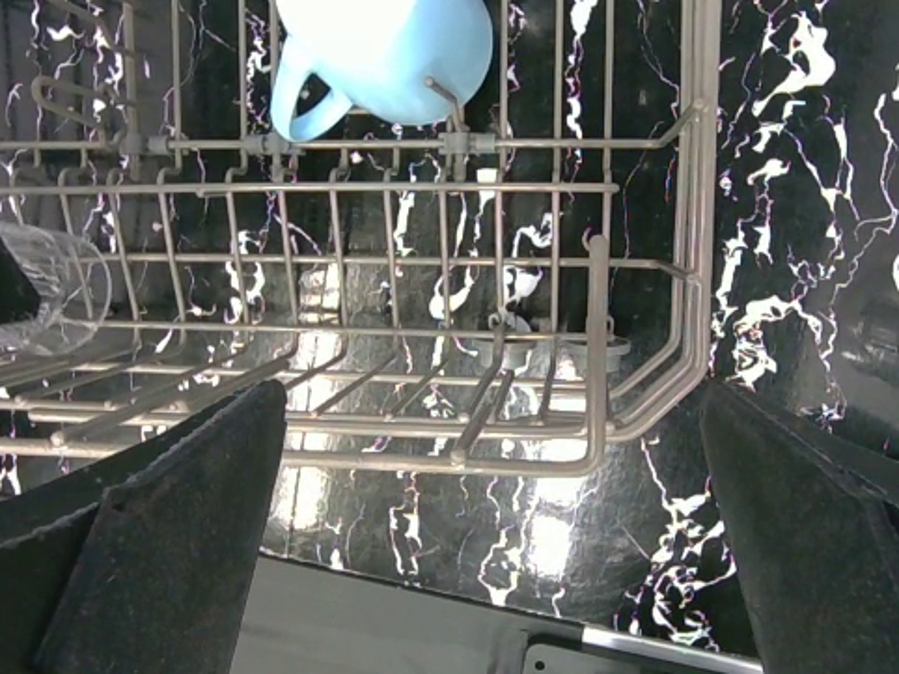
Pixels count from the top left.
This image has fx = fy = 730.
To move the handle away from the middle of the image, do I slide it right or left?
[A] left
[B] right
A

Which way, right or left, should you tell someone standing behind the camera and facing the same way to turn so the handle is straight ahead?
[A] left
[B] right
A

If the mug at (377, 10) were pushed farther away from the gripper in the camera view, which side of the gripper would it end up on, right or left?
[A] right
[B] left
B

